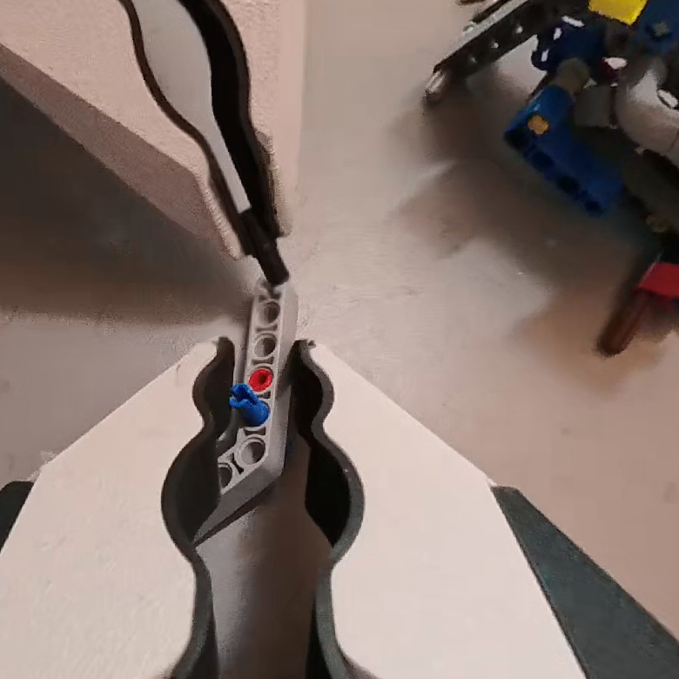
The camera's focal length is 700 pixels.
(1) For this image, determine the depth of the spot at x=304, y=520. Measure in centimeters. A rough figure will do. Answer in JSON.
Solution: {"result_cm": 14}
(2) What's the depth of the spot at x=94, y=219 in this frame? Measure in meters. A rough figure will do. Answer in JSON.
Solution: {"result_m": 0.16}
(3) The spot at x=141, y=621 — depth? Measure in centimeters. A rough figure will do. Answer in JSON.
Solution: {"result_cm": 7}
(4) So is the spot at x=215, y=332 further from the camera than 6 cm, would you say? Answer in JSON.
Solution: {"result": true}
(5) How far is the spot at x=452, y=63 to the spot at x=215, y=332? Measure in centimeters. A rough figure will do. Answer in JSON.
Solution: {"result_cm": 9}
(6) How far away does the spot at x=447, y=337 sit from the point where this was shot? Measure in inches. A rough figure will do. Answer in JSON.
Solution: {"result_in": 7}
